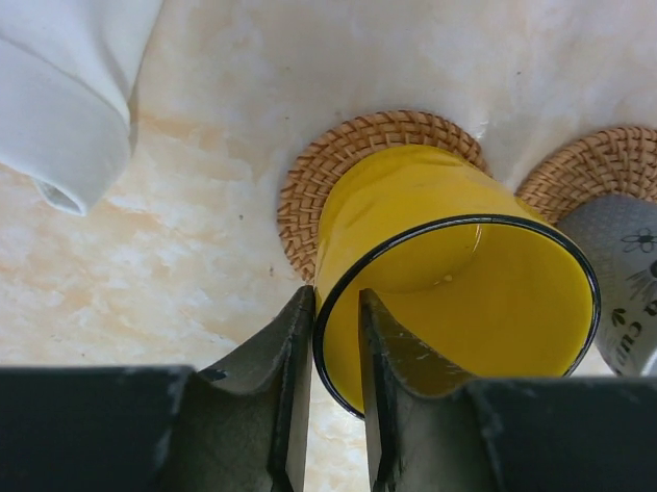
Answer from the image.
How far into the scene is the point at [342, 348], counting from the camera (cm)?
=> The camera is 14.8 cm from the point at [342, 348].
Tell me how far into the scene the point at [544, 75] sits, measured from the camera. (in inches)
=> Roughly 6.9 in.
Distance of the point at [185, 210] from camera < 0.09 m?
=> no
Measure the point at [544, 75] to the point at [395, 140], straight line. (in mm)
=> roughly 70 mm
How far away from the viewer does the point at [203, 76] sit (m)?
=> Estimated at 0.171 m.
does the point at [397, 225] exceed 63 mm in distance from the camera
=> yes
